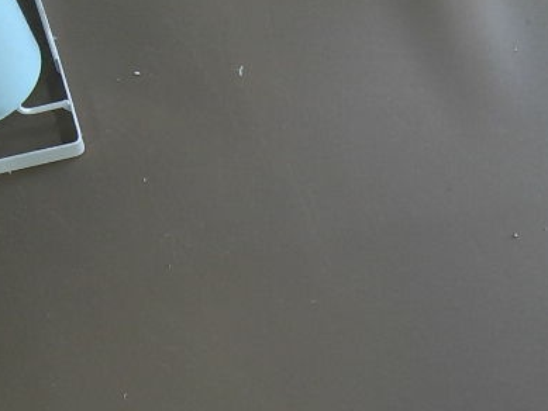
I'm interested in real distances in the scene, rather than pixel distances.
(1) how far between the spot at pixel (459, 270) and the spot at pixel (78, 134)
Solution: 23.4 centimetres
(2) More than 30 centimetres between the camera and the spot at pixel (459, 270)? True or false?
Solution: true
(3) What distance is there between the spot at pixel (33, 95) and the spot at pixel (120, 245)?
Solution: 10.4 centimetres
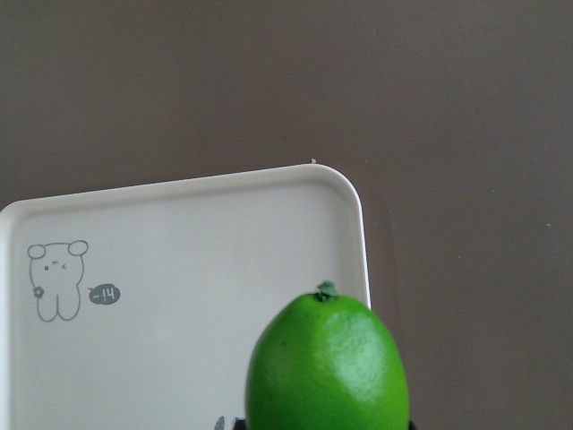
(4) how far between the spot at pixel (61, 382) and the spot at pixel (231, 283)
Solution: 16.3 centimetres
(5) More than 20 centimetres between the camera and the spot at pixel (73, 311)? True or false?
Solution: true
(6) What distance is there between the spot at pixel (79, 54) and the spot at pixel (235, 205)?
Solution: 19.8 centimetres
